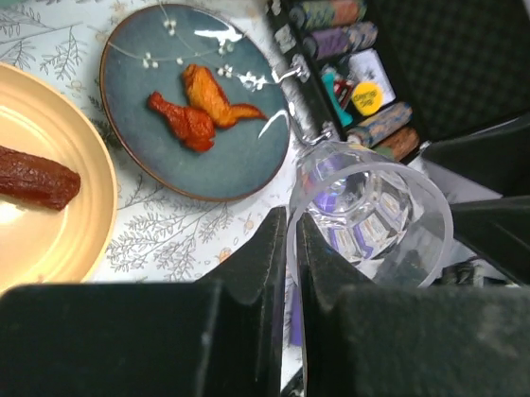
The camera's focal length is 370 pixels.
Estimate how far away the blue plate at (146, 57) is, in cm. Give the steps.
Real size ≈ 20.7 cm
Edges: (146, 7), (242, 198)
Size in pixels = √((242 − 146)² + (198 − 7)²) = 214 px
Distance from the camera = focal length × real size / size in pixels = 370 × 20.7 / 214 = 35.8 cm
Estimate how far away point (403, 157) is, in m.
0.588
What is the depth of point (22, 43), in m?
0.300
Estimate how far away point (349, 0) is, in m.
0.576
